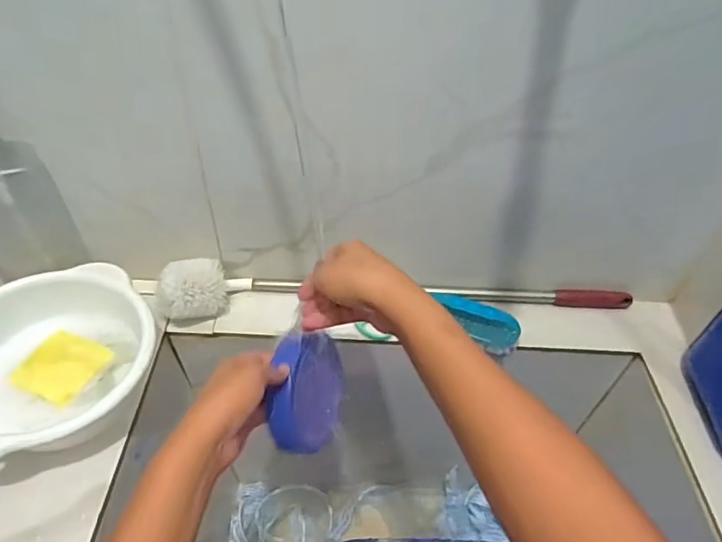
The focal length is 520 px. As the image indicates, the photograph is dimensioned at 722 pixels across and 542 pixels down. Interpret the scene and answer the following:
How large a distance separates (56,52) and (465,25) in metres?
0.395

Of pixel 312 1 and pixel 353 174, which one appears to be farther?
pixel 353 174

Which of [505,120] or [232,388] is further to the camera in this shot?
[505,120]

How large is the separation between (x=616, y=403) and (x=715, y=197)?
27.5 cm

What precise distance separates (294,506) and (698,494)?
0.604m

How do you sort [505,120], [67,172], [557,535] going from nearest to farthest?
[557,535] → [505,120] → [67,172]

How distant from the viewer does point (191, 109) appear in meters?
0.529

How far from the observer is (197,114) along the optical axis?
0.532 meters

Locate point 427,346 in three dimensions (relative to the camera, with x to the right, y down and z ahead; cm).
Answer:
(4.4, 5.0, 34.0)

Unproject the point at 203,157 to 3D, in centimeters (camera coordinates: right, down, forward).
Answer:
(-17.0, -12.2, 56.1)

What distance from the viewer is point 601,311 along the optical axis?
670 mm

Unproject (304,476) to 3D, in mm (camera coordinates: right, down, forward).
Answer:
(-101, 364, 904)

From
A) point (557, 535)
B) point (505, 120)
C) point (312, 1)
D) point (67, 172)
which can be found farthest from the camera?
point (67, 172)

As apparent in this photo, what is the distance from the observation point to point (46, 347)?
0.556 meters

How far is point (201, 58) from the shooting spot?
19.26 inches

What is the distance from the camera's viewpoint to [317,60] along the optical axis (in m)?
0.489

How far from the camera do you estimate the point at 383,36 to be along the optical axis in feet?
1.557

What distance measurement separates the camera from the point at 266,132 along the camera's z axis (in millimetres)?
534

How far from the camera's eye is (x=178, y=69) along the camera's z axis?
50.2cm

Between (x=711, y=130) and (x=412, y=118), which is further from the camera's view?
(x=711, y=130)

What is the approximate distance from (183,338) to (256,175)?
22.3 centimetres

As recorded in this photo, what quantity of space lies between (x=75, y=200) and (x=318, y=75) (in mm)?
325
